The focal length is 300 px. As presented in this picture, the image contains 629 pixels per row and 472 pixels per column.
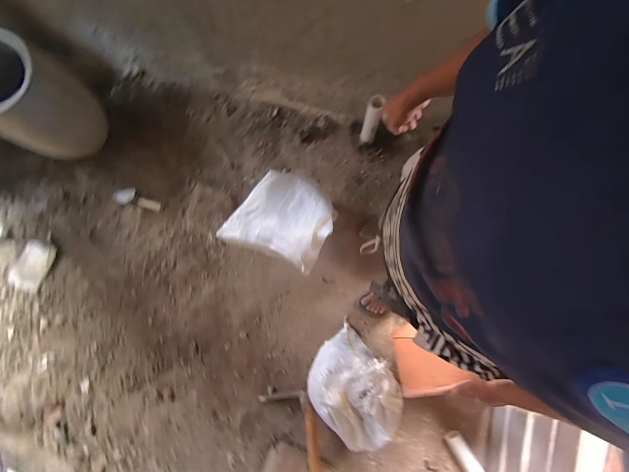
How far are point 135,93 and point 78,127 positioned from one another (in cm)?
30.3

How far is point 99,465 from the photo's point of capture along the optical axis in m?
1.152

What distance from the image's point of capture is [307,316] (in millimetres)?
1325

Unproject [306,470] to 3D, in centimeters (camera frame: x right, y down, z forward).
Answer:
(-3.3, 90.8, 115.0)

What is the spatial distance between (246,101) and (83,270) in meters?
1.087

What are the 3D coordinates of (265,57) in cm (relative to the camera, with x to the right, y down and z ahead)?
(-18.9, -69.0, 114.8)

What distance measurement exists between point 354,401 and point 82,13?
1797 mm

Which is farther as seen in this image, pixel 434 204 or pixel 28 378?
pixel 28 378

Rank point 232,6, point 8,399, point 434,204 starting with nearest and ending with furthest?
point 434,204
point 232,6
point 8,399

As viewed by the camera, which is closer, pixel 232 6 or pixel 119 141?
pixel 232 6

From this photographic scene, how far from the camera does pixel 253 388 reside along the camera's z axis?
1.264 meters

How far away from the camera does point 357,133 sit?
138.3 cm

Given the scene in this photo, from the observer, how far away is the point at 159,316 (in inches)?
52.79

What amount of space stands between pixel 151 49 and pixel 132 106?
0.298 metres

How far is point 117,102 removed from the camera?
1.450m

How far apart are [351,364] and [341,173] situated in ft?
2.745

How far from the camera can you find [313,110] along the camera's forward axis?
1.410 meters

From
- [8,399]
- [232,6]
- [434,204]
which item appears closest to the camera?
[434,204]

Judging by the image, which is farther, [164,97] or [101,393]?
[164,97]

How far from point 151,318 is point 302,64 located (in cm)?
124.8

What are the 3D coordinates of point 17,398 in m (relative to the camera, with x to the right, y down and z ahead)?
(-1.200, 0.657, 1.202)

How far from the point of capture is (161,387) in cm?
125.7

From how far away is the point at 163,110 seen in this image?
4.768 ft
